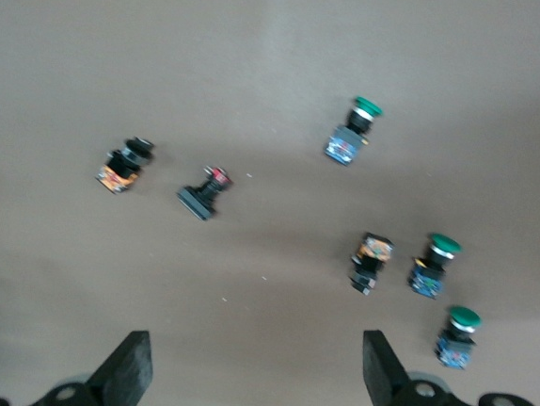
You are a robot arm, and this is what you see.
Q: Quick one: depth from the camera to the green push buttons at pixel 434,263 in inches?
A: Along the camera's viewing axis, the green push buttons at pixel 434,263 are 18.1 inches out.
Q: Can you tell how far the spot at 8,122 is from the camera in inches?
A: Seen from the camera, the spot at 8,122 lies at a depth of 19.6 inches.
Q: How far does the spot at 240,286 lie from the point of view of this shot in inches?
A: The spot at 240,286 appears at a camera distance of 20.3 inches.
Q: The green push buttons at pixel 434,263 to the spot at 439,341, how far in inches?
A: Measured point to point, the green push buttons at pixel 434,263 and the spot at 439,341 are 4.9 inches apart.
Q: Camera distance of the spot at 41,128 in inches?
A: The depth of the spot at 41,128 is 19.5 inches.
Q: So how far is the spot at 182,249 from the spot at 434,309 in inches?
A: In the real scene, the spot at 182,249 and the spot at 434,309 are separated by 14.2 inches, point to point.
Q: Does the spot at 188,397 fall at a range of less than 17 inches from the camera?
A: no
